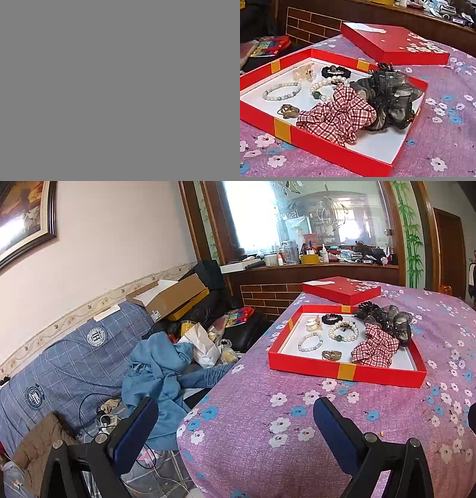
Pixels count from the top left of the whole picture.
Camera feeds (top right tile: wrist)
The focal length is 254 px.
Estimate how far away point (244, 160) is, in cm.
25.3
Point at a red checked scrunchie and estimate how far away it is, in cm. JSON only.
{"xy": [339, 119], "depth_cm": 30.4}
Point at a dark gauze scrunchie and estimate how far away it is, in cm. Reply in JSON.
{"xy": [389, 99], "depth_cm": 34.7}
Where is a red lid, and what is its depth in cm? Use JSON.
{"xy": [393, 44], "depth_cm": 63.6}
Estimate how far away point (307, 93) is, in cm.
39.9
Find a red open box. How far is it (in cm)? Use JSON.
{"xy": [322, 144], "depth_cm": 27.8}
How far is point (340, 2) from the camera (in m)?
1.05
